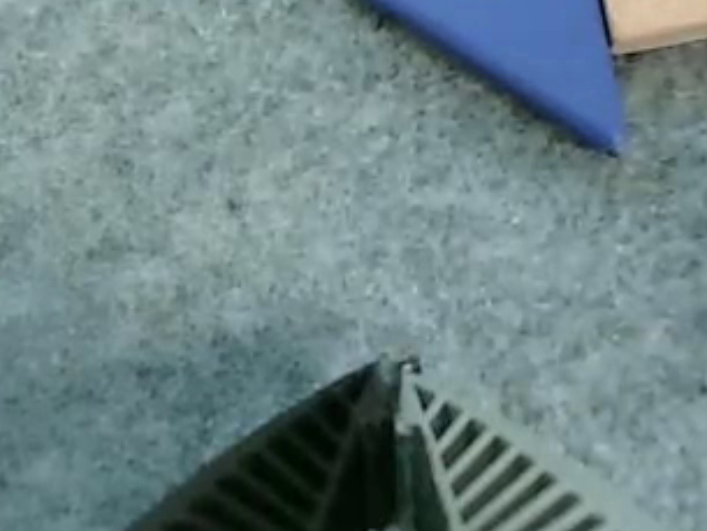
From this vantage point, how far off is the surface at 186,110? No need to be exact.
Approx. 14 cm.
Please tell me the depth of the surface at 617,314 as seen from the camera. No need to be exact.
Approx. 13 cm.
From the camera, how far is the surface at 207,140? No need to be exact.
Approx. 14 cm.
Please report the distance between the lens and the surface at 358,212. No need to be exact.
Approx. 14 cm.
